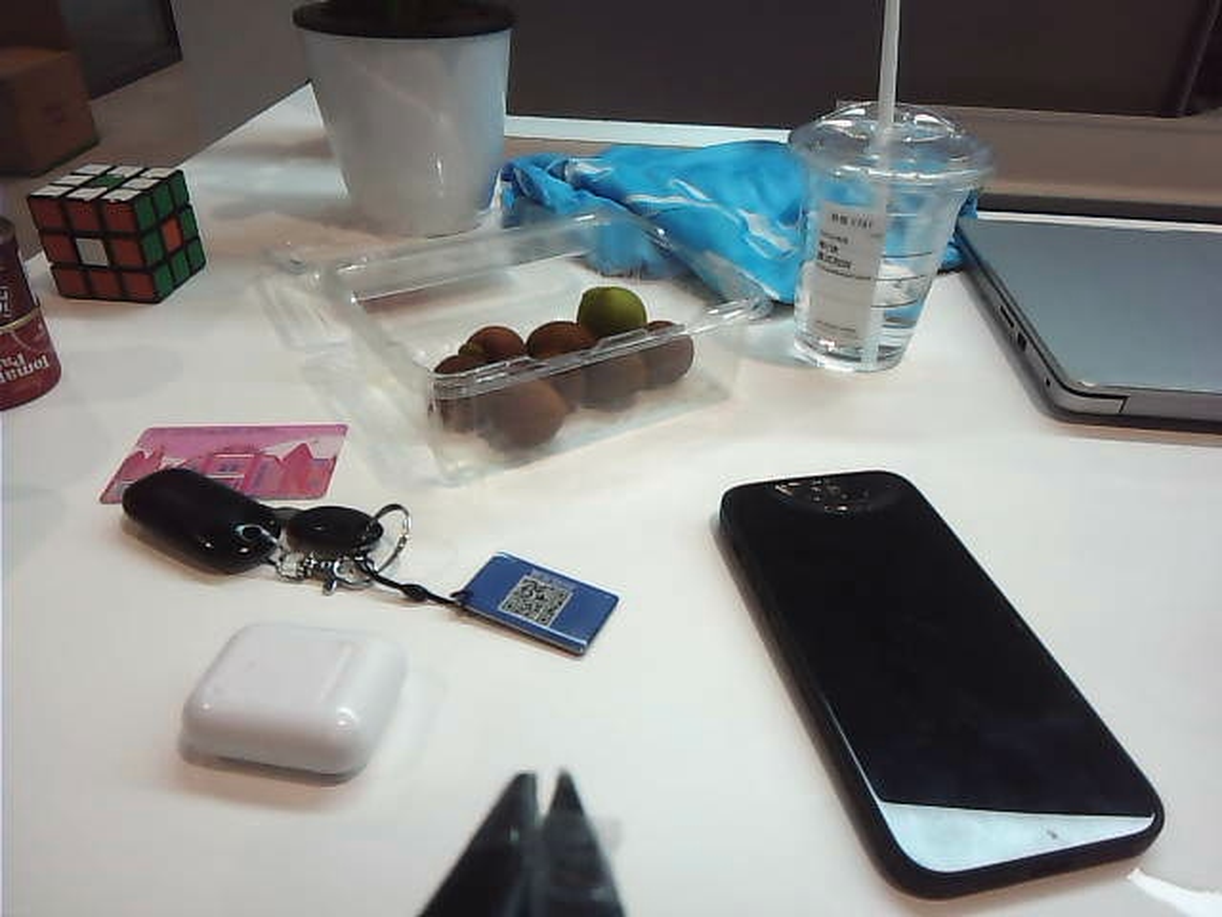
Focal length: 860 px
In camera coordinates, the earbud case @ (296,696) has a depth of 24.0 cm.
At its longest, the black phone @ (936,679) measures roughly 16.3 cm.
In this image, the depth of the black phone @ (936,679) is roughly 26.7 cm.
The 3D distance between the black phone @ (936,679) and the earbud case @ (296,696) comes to 18.8 cm.
